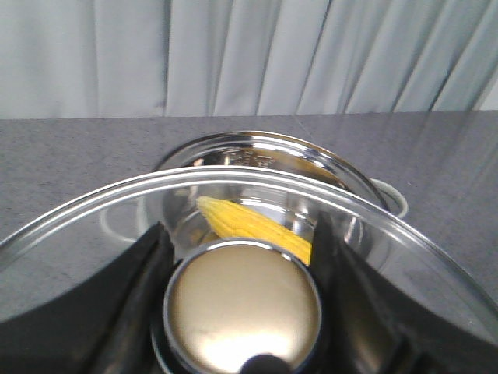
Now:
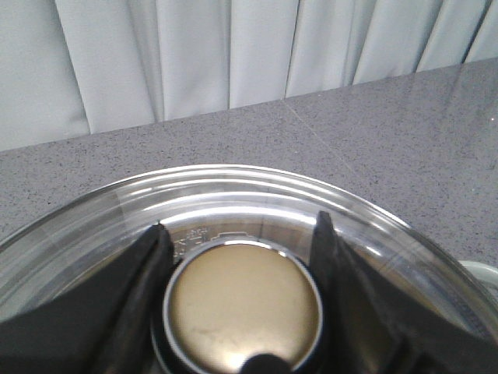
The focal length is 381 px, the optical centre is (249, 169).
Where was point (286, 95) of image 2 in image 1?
[297, 112]
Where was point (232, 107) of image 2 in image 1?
[258, 114]
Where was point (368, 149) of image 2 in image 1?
[347, 153]
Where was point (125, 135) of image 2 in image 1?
[187, 120]
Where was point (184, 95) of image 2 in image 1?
[228, 100]
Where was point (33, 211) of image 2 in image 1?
[133, 153]
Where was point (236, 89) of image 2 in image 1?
[263, 102]
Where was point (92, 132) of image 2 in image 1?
[166, 115]
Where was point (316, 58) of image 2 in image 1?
[321, 89]
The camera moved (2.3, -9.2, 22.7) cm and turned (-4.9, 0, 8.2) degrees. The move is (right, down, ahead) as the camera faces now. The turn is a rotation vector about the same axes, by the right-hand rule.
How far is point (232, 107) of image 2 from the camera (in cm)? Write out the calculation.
Same point in image 1: (258, 114)
Lens distortion: small
Without the rotation = (258, 114) rotated by (4.9, 0, -8.2) degrees = (248, 80)
Parallax in y = 80 − 107 = -27 px
Pixels from centre = 80 − 169 = -89 px
Depth = (focal length × move down − pixels from centre × move ahead) / parallax = (381 × (-9.2) − (-89) × 22.7) / (-27) = (-3505.2 − (-2020.3)) / (-27) = -1484.9 / (-27) = 55.0 cm
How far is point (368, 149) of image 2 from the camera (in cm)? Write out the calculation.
Same point in image 1: (347, 153)
Lens distortion: small
Without the rotation = (347, 153) rotated by (4.9, 0, -8.2) degrees = (342, 106)
Parallax in y = 106 − 149 = -43 px
Pixels from centre = 106 − 169 = -63 px
Depth = (focal length × move down − pixels from centre × move ahead) / parallax = (381 × (-9.2) − (-63) × 22.7) / (-43) = (-3505.2 − (-1430.1)) / (-43) = -2075.1 / (-43) = 48.3 cm
